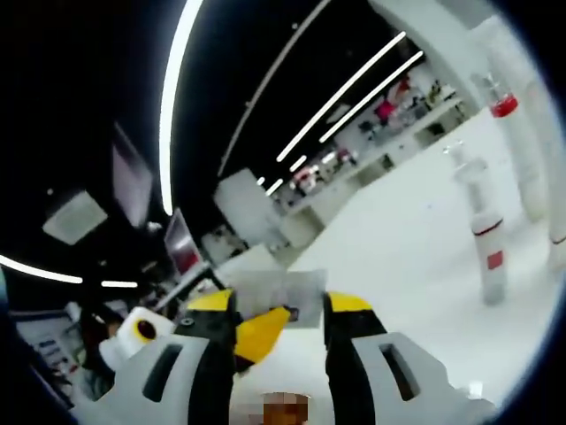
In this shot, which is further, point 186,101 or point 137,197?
point 186,101

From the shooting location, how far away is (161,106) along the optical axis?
4.898ft

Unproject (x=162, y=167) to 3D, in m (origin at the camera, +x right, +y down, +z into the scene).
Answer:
(-1.801, -0.662, 2.387)

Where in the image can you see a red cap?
[505,107]

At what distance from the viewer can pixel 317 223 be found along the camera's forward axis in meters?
3.67

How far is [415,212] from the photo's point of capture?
1.089 feet

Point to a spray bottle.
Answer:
(485, 239)

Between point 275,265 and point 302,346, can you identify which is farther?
point 275,265

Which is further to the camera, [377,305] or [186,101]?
[186,101]

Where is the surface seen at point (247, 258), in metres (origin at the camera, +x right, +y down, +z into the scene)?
(-0.371, 0.518, 1.987)

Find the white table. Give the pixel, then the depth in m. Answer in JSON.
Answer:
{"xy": [398, 257], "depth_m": 0.258}

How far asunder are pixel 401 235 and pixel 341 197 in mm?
2487

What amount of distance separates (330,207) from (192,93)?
2.71m

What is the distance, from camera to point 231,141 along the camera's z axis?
3.52m

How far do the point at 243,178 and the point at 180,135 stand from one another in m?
2.09

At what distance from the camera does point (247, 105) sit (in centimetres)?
277.4

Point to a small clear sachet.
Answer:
[285,292]

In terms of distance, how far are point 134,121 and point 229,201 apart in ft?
9.57

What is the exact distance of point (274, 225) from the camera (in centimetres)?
433.1

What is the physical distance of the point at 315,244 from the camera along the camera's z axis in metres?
0.68

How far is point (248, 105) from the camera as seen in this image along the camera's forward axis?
2.77 m
